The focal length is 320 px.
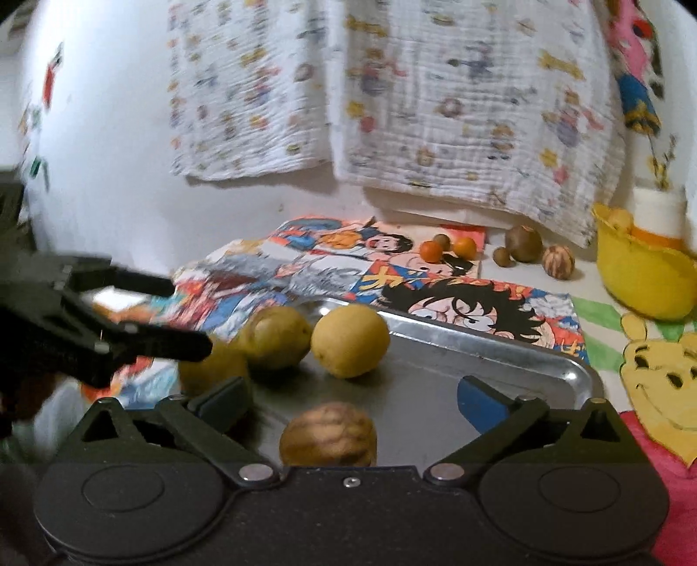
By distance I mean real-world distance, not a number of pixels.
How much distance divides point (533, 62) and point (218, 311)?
0.548 metres

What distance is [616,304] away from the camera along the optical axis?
0.321 meters

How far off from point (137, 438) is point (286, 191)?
25.61 inches

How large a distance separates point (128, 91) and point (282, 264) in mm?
914

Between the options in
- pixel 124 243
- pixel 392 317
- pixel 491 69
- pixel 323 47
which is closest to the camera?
pixel 392 317

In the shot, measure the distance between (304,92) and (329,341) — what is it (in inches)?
18.81

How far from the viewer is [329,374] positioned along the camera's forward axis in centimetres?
26.2

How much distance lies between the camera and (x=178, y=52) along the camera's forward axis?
0.559 metres

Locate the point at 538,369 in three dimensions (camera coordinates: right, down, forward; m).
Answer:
(0.154, 0.058, 0.234)

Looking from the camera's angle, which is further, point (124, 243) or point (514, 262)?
point (124, 243)

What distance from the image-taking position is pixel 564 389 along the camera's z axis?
0.211 m

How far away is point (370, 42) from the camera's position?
1.295ft

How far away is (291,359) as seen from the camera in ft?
0.820

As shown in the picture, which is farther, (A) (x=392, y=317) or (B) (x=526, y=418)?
(A) (x=392, y=317)

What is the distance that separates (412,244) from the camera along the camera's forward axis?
0.522 meters

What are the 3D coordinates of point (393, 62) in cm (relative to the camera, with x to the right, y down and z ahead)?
(6.4, -37.2, 41.0)

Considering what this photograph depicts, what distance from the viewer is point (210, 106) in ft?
1.990

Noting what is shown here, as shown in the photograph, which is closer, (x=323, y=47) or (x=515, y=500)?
(x=515, y=500)

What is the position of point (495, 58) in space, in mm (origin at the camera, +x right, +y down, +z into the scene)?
(210, -354, 345)

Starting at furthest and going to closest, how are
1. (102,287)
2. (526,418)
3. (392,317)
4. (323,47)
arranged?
(323,47), (392,317), (102,287), (526,418)

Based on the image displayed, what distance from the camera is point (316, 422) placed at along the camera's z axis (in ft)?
0.495

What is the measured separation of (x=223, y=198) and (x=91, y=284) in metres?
0.624

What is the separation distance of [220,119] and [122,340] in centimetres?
68.0
